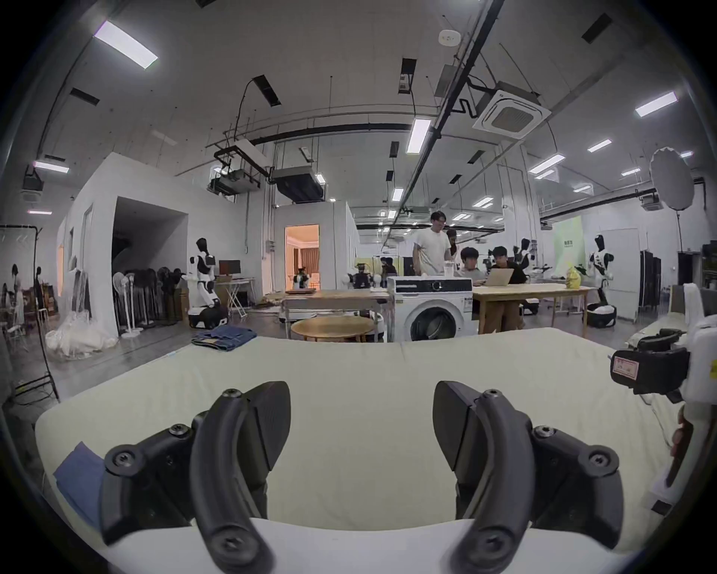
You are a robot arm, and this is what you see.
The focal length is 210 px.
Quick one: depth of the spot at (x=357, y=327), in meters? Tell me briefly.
The spot at (x=357, y=327) has a depth from the camera of 1.77 metres.
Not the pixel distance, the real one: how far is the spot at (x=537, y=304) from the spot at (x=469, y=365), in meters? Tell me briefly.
The straight-line distance between the spot at (x=537, y=304) and the spot at (x=469, y=365) is 4.11 metres.
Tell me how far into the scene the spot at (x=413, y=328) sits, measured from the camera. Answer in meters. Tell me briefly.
Looking through the camera, the spot at (x=413, y=328) is about 1.47 metres away.
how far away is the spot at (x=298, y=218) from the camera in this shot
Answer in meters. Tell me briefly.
The spot at (x=298, y=218) has a depth from the camera of 6.23 metres.
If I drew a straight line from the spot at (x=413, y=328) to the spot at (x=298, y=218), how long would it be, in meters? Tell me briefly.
Measured point to point, the spot at (x=413, y=328) and the spot at (x=298, y=218) are 5.81 metres apart.
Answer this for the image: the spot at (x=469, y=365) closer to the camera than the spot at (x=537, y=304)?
yes
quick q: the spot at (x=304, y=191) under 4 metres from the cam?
no
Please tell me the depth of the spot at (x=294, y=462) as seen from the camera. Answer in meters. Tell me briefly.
The spot at (x=294, y=462) sits 0.28 metres from the camera.
